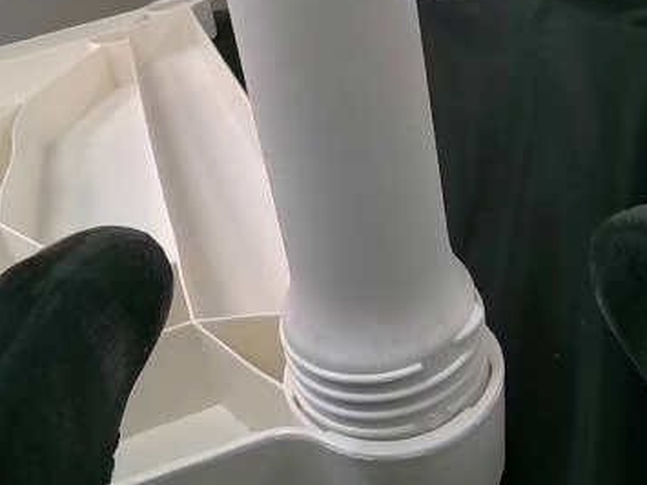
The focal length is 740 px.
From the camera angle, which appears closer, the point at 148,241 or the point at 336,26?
the point at 148,241

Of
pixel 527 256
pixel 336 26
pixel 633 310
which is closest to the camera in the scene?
pixel 633 310

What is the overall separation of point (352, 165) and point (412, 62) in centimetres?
2.4

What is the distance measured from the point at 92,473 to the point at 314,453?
0.112 m

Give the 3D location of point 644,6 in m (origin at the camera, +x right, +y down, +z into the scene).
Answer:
(0.189, -0.139, 0.420)

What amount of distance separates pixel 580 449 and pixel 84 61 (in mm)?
366

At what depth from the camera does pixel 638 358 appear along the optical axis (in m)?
0.094

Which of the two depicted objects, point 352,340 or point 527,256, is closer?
point 352,340

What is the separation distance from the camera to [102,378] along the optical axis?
7.9cm

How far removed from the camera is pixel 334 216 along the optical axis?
6.24 inches

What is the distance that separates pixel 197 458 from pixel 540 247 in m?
0.151

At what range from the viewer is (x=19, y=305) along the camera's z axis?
7.3 centimetres

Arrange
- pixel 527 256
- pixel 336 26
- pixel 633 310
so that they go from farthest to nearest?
pixel 527 256 > pixel 336 26 > pixel 633 310

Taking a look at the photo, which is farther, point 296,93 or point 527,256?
point 527,256

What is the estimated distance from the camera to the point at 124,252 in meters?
0.090

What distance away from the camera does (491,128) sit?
0.349 metres

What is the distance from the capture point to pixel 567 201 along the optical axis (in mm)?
291

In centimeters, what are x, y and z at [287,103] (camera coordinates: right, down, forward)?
(-0.7, -2.8, 14.6)

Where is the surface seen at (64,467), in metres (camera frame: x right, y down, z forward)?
(-0.024, 0.021, 0.070)

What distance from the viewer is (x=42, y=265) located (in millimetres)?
80

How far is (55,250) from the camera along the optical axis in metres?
0.085

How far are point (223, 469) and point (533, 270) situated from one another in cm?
13.3

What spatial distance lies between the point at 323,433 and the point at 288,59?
0.301 feet
